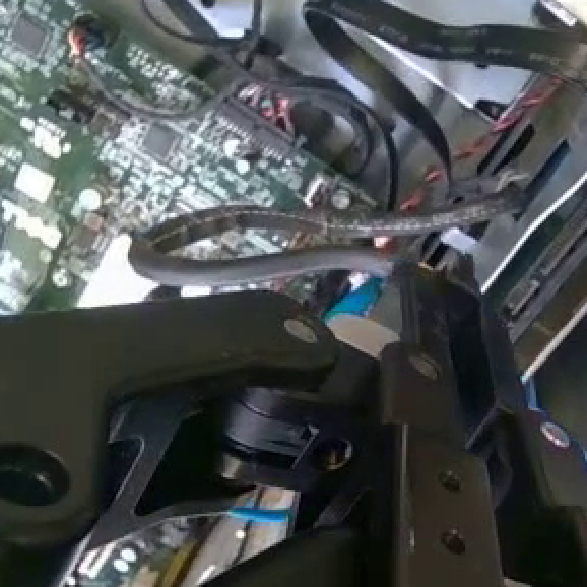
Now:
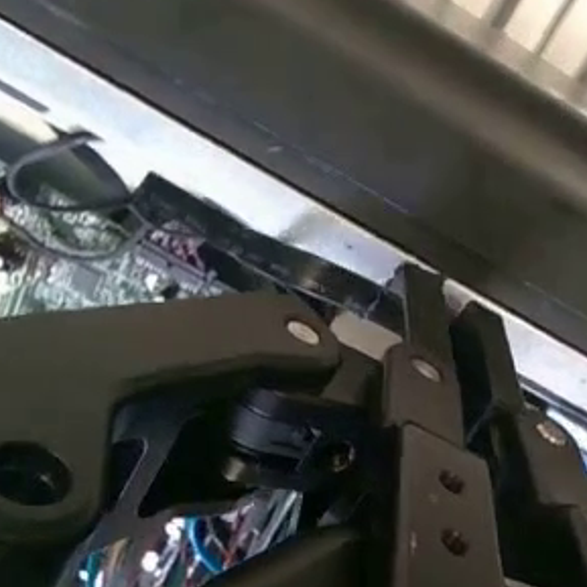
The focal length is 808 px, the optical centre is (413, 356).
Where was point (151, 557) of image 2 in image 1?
hidden
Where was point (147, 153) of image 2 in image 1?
out of view
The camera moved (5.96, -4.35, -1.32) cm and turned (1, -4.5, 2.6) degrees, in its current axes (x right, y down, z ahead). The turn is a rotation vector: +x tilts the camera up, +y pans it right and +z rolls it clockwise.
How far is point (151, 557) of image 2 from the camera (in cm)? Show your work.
In image 1: hidden, so can't triangulate
Depth ~ 33.5 cm
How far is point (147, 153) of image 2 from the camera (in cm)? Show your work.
In image 1: out of view, so can't triangulate
Depth ~ 15.6 cm
